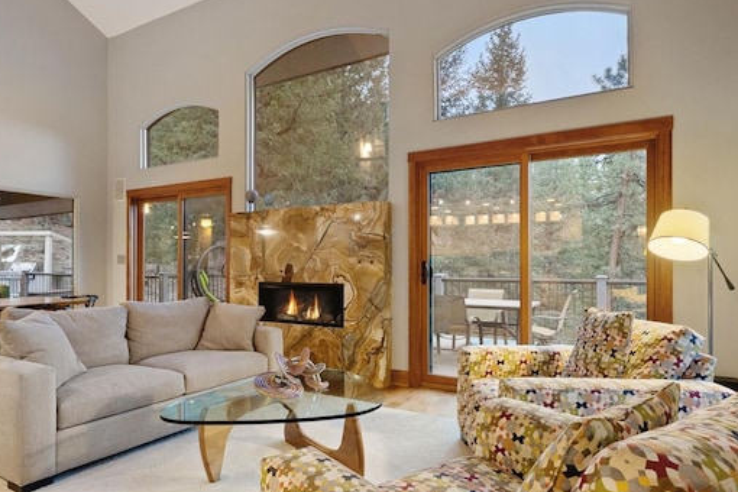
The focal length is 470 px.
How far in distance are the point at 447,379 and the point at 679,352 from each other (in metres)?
2.38

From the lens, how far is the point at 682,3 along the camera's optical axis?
380 centimetres

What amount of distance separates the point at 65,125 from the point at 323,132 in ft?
13.0

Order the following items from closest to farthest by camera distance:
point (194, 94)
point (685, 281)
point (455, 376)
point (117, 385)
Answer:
1. point (117, 385)
2. point (685, 281)
3. point (455, 376)
4. point (194, 94)

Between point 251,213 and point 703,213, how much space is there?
4.32 metres

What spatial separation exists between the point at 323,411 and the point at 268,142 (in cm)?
426

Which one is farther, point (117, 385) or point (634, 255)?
point (634, 255)

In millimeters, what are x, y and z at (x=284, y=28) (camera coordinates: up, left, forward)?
(2576, 1015, 5674)

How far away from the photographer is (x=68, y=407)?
2401 millimetres

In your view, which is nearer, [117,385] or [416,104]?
[117,385]

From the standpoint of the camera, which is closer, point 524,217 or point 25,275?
point 524,217

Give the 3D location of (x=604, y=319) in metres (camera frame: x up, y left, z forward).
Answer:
(-0.42, -1.33, 2.78)

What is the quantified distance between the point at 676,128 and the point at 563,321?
172 cm

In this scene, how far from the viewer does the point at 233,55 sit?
607 cm

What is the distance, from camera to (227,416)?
219 centimetres

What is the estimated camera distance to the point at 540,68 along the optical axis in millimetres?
4377

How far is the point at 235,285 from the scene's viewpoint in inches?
223

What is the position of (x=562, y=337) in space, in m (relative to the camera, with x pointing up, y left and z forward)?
(-0.80, -1.67, 4.21)

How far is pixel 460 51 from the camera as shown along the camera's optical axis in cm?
471

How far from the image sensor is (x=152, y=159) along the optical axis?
267 inches

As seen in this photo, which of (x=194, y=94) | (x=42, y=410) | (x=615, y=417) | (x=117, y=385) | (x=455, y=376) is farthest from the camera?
(x=194, y=94)

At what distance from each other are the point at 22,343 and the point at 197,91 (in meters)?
4.67

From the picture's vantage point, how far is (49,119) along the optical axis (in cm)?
633
